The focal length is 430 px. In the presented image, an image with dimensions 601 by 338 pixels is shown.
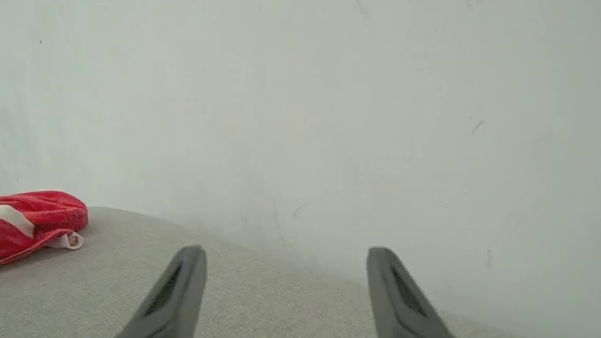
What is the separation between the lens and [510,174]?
383mm

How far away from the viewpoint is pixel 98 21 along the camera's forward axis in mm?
665

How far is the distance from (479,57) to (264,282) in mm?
265

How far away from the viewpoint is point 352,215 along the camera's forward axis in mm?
495

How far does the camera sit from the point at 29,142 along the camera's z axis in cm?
93.9

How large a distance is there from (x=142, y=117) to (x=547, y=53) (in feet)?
1.81

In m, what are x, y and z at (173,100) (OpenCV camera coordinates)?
(-0.184, -0.098, 0.618)

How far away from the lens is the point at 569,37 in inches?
13.02

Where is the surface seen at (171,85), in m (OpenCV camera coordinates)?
(-0.185, -0.118, 0.611)

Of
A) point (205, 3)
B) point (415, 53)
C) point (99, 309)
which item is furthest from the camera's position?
point (205, 3)

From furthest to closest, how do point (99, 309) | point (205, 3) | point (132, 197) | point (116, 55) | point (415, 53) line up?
1. point (132, 197)
2. point (116, 55)
3. point (205, 3)
4. point (415, 53)
5. point (99, 309)

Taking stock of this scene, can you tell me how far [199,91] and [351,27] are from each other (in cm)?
24.2

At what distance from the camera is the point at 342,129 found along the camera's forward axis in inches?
18.52

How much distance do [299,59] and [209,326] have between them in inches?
11.85

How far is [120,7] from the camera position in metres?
0.63

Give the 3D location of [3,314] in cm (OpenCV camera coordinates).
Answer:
(-22.8, 11.1, 30.7)

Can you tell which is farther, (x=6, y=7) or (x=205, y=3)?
(x=6, y=7)

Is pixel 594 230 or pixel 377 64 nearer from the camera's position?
pixel 594 230

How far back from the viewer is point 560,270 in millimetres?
380

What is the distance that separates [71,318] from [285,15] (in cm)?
35.7

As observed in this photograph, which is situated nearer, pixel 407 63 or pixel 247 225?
pixel 407 63

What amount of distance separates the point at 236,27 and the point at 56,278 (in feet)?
1.10

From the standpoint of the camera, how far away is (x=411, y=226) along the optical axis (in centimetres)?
45.5
